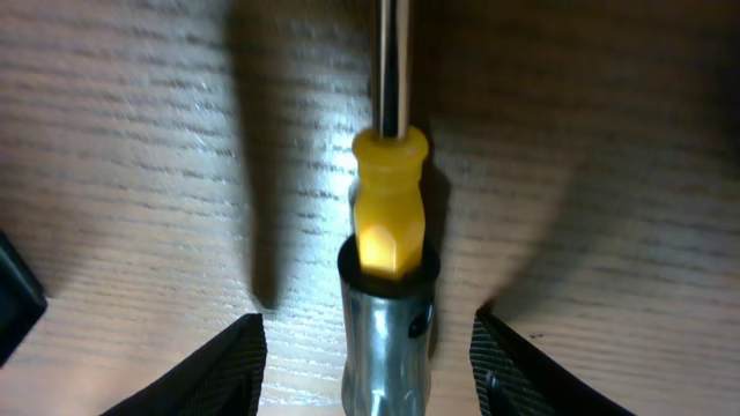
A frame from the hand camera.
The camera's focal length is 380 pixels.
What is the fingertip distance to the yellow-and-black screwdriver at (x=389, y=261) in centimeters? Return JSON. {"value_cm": 4}
